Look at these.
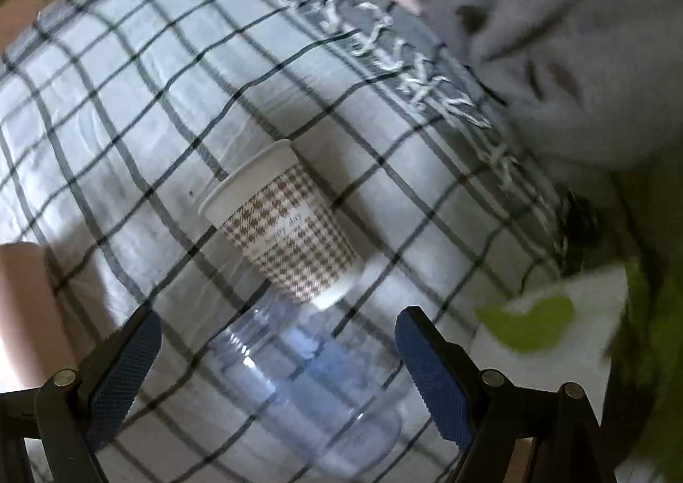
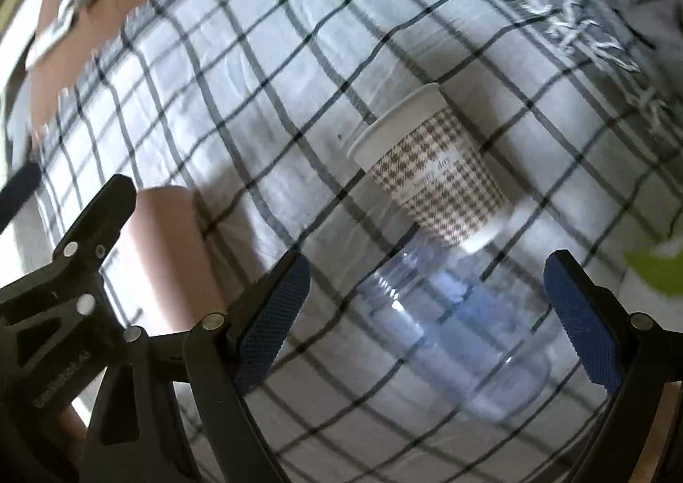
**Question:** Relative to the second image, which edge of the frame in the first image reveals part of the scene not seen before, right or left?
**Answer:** Right

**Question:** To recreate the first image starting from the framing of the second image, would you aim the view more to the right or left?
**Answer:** Right

